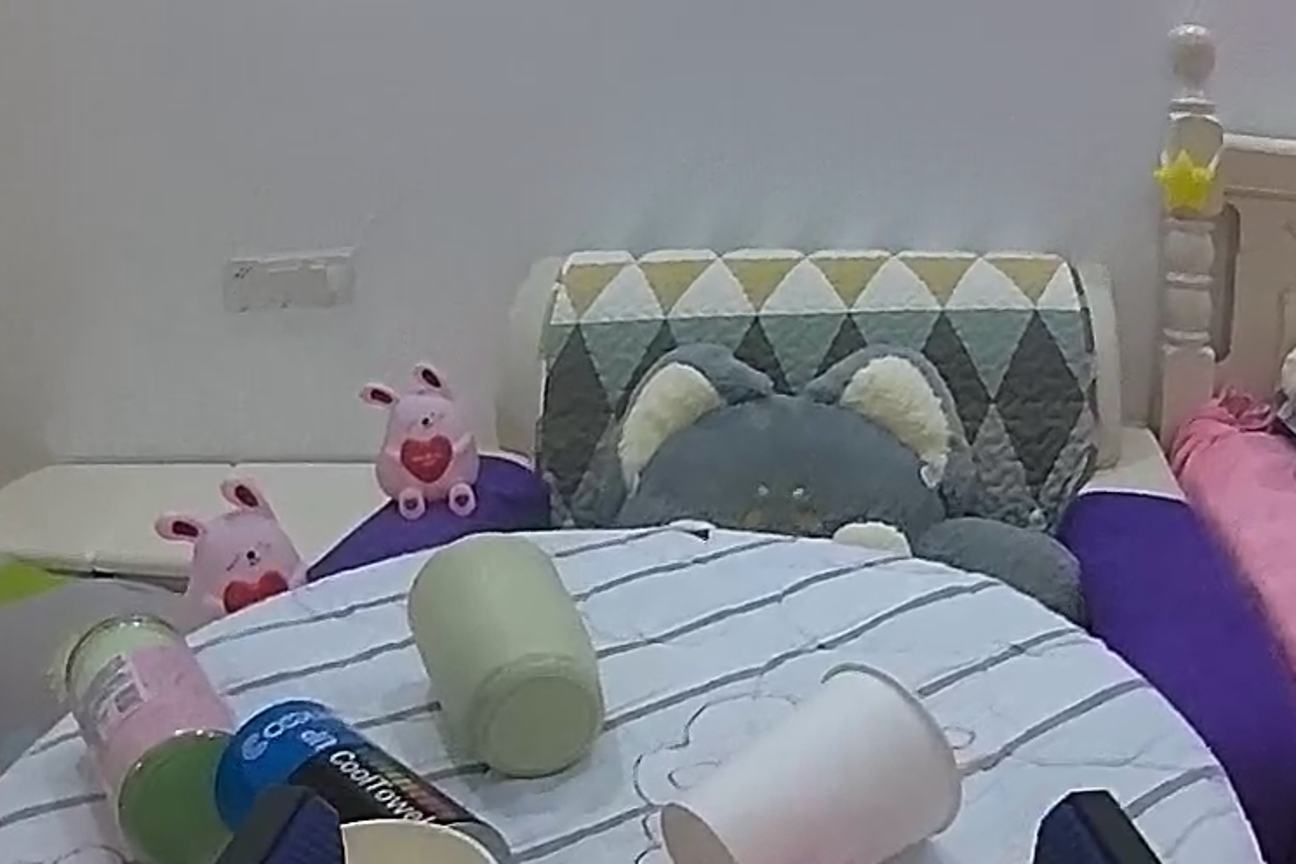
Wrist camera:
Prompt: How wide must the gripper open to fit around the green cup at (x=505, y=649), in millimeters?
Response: roughly 71 millimeters

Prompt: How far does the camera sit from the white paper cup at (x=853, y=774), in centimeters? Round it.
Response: roughly 35 centimeters

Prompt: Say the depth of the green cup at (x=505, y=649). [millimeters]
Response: roughly 434 millimeters

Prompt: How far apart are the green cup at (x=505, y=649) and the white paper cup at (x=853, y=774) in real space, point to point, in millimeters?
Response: roughly 159 millimeters

